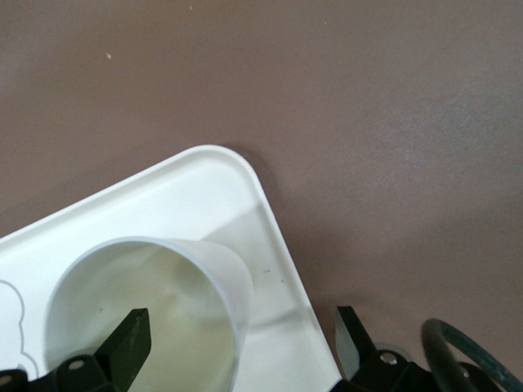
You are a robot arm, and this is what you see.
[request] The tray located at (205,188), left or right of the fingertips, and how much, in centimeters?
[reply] Roughly 2.5 centimeters left for the tray located at (205,188).
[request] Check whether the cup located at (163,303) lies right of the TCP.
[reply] no
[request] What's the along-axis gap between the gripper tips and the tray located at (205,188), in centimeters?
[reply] That'd be 4.1 centimeters.
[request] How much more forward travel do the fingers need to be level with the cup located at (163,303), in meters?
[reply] Looks like 0.025 meters.
